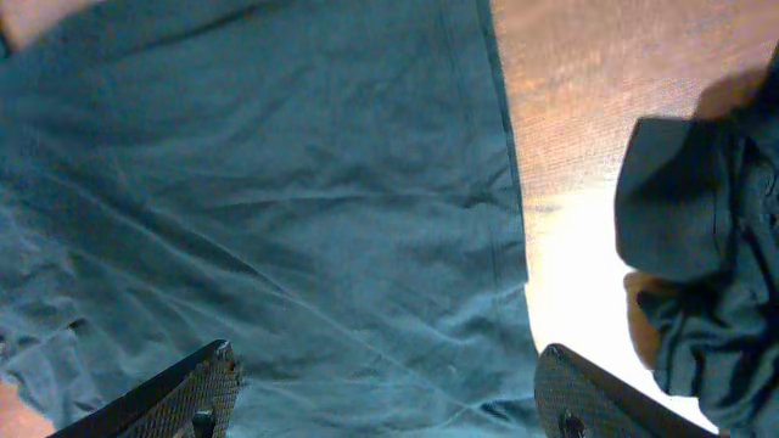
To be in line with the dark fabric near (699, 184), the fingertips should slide twenty centimetres to the right.
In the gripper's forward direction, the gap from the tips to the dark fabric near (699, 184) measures seventeen centimetres.
